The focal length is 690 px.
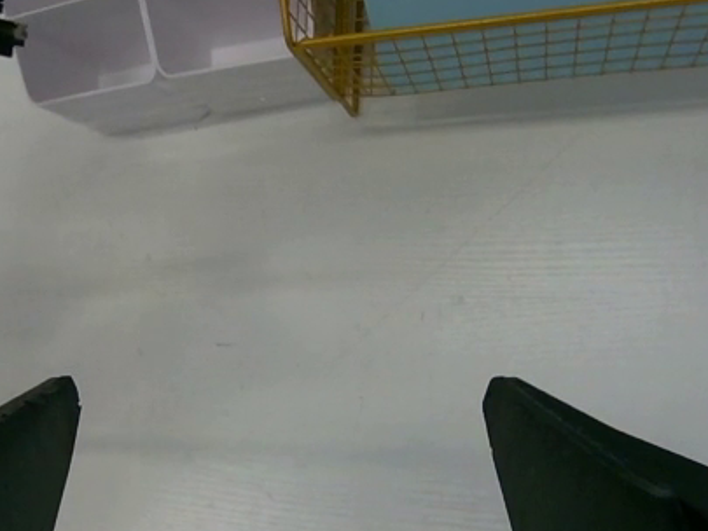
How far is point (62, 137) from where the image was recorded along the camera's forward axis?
0.487 m

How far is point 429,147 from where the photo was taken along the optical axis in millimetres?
415

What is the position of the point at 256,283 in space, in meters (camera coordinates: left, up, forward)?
(0.063, -0.012, 0.434)

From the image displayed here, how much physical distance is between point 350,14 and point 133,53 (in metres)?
0.154

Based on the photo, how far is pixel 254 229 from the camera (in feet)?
1.440

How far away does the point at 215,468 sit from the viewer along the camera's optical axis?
0.427 metres

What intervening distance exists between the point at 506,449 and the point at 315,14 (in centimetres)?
27.2

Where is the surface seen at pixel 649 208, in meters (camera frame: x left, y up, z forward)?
(-0.155, 0.030, 0.380)

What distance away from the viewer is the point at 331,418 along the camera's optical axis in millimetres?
412

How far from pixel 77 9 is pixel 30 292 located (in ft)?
0.671

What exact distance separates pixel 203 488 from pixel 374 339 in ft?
0.482

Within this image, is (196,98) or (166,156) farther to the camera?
(166,156)

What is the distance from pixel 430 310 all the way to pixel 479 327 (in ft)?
0.096

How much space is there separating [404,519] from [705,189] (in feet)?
0.789

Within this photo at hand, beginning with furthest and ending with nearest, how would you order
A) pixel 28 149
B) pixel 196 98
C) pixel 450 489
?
pixel 28 149 → pixel 196 98 → pixel 450 489

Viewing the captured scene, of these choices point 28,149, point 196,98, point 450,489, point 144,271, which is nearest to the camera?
point 450,489

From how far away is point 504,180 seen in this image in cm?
40.2

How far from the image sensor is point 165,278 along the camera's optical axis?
452mm

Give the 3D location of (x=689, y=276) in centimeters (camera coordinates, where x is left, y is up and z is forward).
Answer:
(-17.2, -0.6, 37.1)

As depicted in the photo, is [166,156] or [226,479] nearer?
[226,479]

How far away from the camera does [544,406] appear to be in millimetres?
123

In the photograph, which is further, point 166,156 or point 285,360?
point 166,156

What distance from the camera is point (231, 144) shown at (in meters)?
0.450
